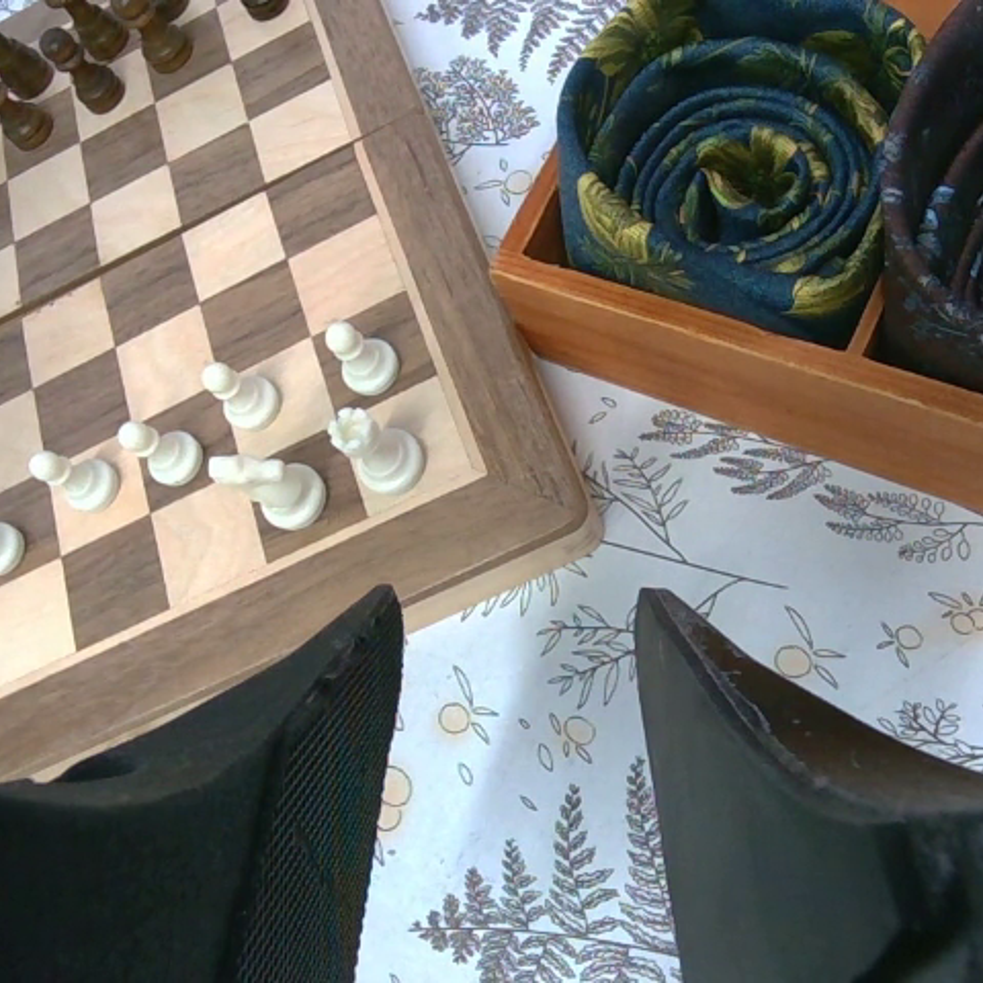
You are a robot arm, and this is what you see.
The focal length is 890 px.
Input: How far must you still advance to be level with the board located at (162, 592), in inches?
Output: Roughly 2.1 in.
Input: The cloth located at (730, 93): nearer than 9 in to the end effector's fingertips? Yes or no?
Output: Yes
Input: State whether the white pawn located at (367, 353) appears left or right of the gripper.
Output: The white pawn located at (367, 353)? left.
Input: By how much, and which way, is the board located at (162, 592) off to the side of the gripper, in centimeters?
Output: For the board located at (162, 592): 9.8 cm left.
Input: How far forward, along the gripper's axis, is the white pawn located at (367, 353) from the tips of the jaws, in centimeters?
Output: Roughly 10.2 cm ahead of the tips.
